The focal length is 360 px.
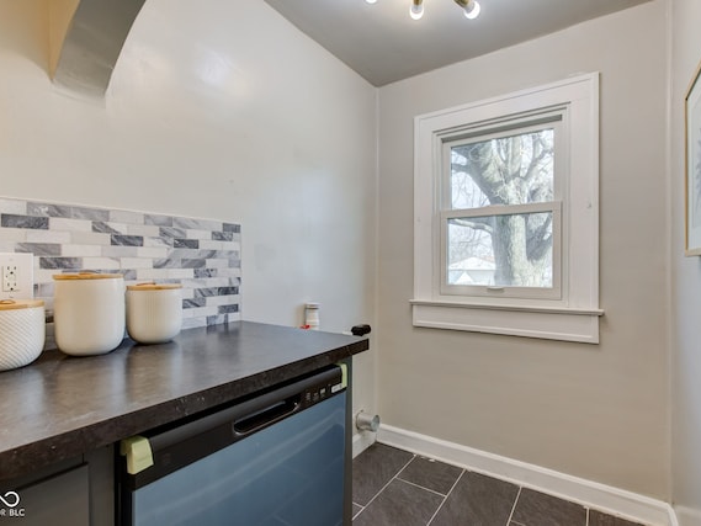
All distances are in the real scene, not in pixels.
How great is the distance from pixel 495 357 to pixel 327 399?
1.30 metres

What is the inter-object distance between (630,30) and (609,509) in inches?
86.9

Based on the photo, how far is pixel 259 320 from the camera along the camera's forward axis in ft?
5.12

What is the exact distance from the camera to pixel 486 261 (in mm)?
2037

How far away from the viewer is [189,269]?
129cm

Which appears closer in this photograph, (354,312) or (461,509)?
(461,509)

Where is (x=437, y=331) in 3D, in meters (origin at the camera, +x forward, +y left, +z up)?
(2.13, -0.52, -0.41)

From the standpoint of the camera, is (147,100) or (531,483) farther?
(531,483)

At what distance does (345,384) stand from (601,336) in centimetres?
136

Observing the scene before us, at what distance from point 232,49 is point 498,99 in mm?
1358

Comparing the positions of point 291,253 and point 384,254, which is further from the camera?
point 384,254

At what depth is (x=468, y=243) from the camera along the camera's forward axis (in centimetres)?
209

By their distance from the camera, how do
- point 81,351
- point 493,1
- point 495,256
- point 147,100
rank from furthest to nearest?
point 495,256, point 493,1, point 147,100, point 81,351

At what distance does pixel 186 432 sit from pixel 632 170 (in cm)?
199

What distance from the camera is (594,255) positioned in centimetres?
168

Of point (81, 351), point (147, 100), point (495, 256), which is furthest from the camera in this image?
point (495, 256)

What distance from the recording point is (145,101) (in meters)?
1.19

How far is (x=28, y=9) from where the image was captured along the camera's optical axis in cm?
97

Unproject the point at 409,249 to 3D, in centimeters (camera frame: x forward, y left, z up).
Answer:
(225, -37, 8)

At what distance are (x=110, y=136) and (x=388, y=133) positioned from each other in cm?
164

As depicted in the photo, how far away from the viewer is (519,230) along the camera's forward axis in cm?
193

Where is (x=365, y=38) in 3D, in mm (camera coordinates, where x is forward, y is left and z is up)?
(1859, -79, 1157)

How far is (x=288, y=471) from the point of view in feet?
2.80
